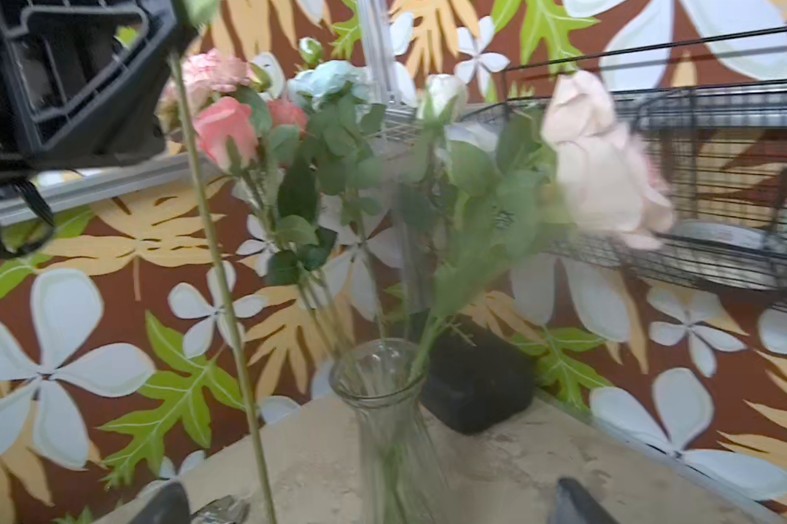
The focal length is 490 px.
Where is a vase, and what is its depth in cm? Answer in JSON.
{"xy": [409, 509], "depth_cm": 46.4}
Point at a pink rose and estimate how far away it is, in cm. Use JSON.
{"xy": [225, 123], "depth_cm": 38.1}
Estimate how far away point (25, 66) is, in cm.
19.8
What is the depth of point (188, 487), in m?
0.683
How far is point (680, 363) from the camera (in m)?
0.561
